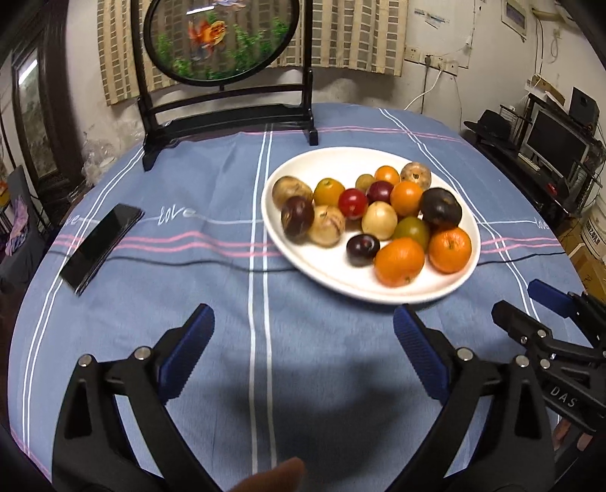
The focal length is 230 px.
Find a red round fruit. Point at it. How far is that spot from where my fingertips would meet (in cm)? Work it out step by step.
Where the fingertips would meet: at (302, 300), depth ≈ 13.1 cm
Red round fruit: at (352, 204), depth ≈ 21.6 cm
Forward = object depth - fingertip depth = 21.6 - 13.1 = 8.5 cm
Right of the fingertips ≈ 4.7 cm
Down from the fingertips ≈ -6.8 cm
Total distance = sqrt(forward^2 + right^2 + down^2) = sqrt(8.5^2 + 4.7^2 + (-6.8)^2) = 11.9 cm
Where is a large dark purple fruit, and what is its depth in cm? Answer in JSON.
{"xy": [441, 208], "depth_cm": 17.6}
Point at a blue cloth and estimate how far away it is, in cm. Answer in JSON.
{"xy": [213, 273], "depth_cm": 20.7}
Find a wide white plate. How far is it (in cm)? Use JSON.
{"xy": [326, 265], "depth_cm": 21.5}
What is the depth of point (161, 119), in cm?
91.8
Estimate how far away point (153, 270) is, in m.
0.212
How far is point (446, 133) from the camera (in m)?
0.474
